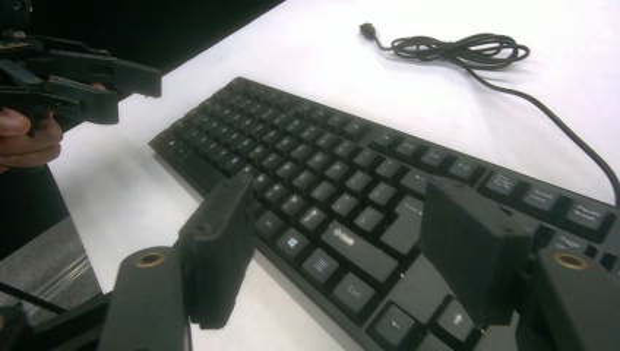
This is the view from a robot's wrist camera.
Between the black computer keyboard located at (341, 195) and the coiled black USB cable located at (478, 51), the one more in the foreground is the black computer keyboard.
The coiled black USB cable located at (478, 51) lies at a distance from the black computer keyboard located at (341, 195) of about 20 cm.
